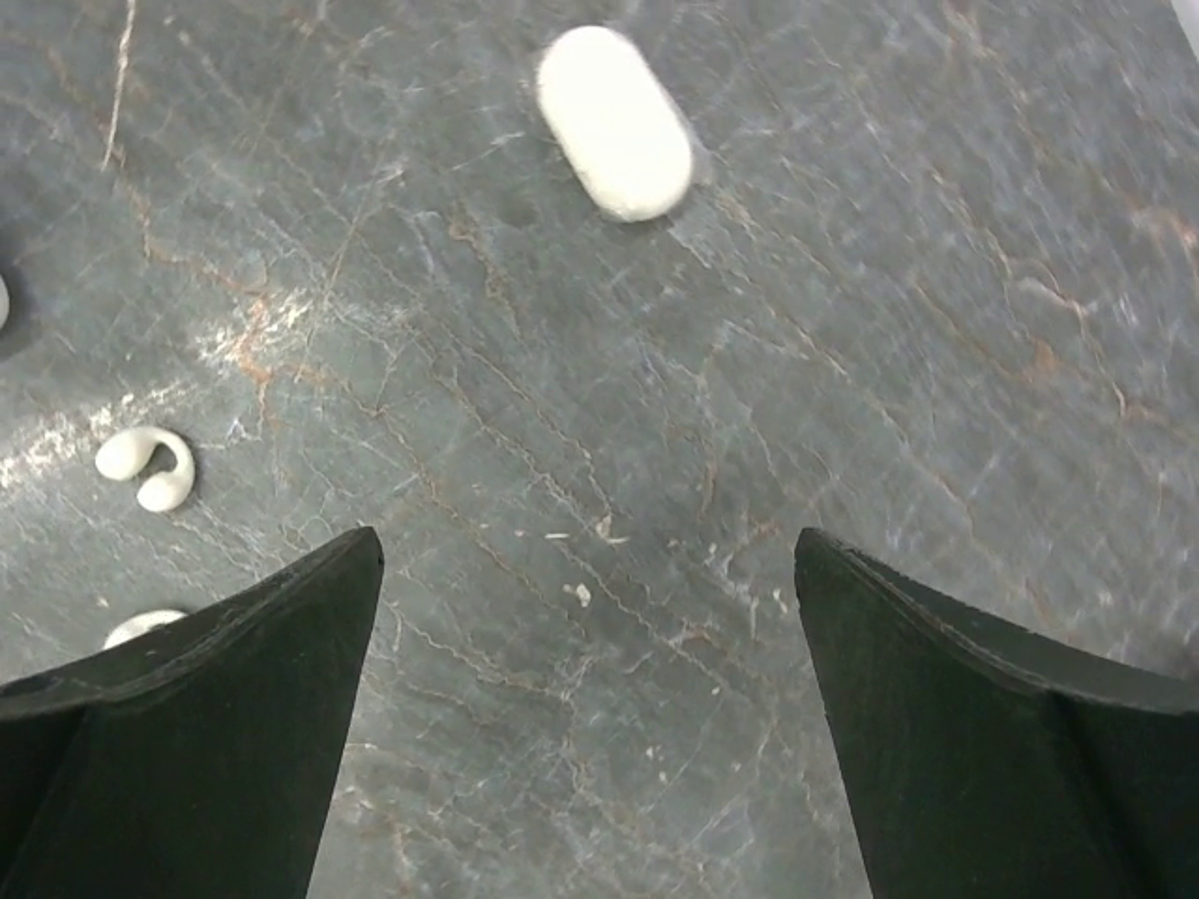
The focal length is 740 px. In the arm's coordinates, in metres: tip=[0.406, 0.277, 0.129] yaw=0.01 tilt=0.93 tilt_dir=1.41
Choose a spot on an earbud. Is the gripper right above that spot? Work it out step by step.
Earbud: pixel (126, 450)
Spot straight below the gripper: (519, 524)
Error right in the image ≈ -0.122 m
Error up in the image ≈ 0.024 m
Image right, in the arm's axes = (cos(yaw), sin(yaw)) = (cos(0.01), sin(0.01)) = (1.000, 0.010)
Image up, in the arm's axes = (-sin(yaw), cos(yaw)) = (-0.010, 1.000)
Move = error right × image right + error up × image up = -0.122 × (1.000, 0.010) + 0.024 × (-0.010, 1.000) = (-0.122, 0.023) m
Goal = tip + move = (0.406, 0.277) + (-0.122, 0.023) = (0.284, 0.300) m
Distance to move = √((-0.122)² + 0.023²) = 0.124 m
Lined up (within 0.02 m)? 0.124 ≥ 0.02, so no
